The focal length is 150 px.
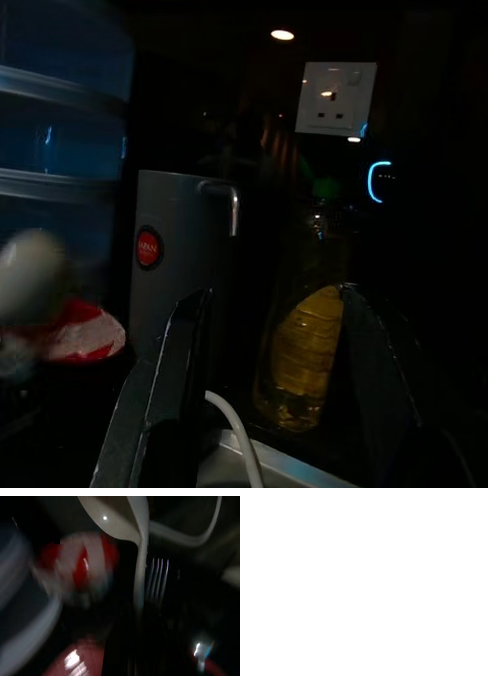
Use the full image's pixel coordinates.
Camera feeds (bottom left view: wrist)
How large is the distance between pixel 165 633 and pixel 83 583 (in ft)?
0.558

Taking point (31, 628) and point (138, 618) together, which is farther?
point (31, 628)

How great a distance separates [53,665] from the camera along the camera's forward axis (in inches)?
7.37

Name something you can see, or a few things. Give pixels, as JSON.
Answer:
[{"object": "fork", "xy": [157, 576]}, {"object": "pale ladle", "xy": [123, 522]}]

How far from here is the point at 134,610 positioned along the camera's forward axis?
8.6 cm

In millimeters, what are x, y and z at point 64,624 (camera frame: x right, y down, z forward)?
(-86, 60, 233)

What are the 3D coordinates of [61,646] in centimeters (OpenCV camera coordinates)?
(-8.2, 8.3, 20.8)

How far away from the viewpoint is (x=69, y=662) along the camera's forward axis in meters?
0.181

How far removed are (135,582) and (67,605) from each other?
190 millimetres

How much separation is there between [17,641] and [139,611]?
217 millimetres

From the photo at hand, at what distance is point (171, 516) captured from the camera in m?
0.399

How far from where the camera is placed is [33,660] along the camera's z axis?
0.212 meters

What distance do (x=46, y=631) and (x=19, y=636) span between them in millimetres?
36

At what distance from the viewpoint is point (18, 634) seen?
223mm

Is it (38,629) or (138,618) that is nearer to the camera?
(138,618)

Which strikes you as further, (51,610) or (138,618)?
(51,610)

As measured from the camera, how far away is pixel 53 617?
239 millimetres

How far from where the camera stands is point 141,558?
92 mm
